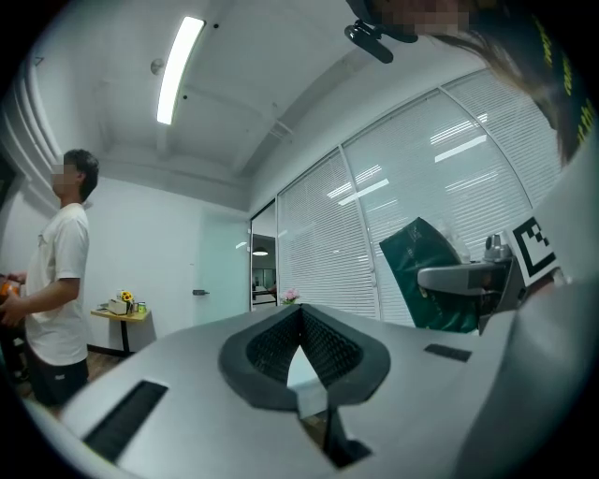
Depth order question: does the spot at pixel (240, 232) come after the spot at pixel (197, 232) going away from the camera? Reply YES or NO.
=> YES
depth of the spot at pixel (187, 186)
Measure in m. A rough figure will do. Tell me briefly.
=> Approximately 2.0 metres.
Of the spot at pixel (261, 303) and the spot at pixel (215, 310), which is a longer way from the camera? Tell me briefly.
=> The spot at pixel (261, 303) is deeper.
how far is it the spot at pixel (248, 171) to the spot at pixel (329, 189)
Measure in m. A rough figure will do. Tell me briefly.
=> My estimate is 2.4 metres.
